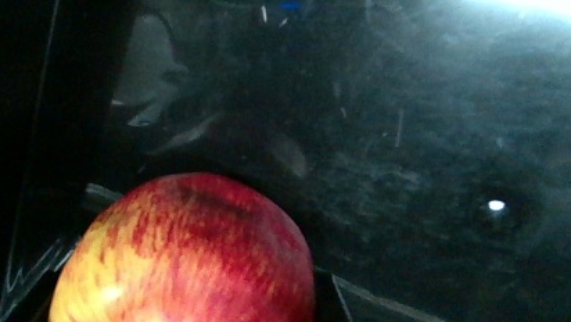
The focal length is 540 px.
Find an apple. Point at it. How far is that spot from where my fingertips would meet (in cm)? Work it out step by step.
Where the fingertips would meet: at (186, 313), depth ~ 16.4 cm
Apple: at (183, 312), depth ~ 11.2 cm
Forward = object depth - fingertip depth = 11.2 - 16.4 = -5.2 cm
Right of the fingertips ~ 0.3 cm
Down from the fingertips ~ -2.0 cm
Total distance = sqrt(forward**2 + right**2 + down**2) = sqrt((-5.2)**2 + 0.3**2 + (-2.0)**2) = 5.6 cm
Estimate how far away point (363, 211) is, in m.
0.167
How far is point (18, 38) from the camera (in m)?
0.156
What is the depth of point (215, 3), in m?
0.161
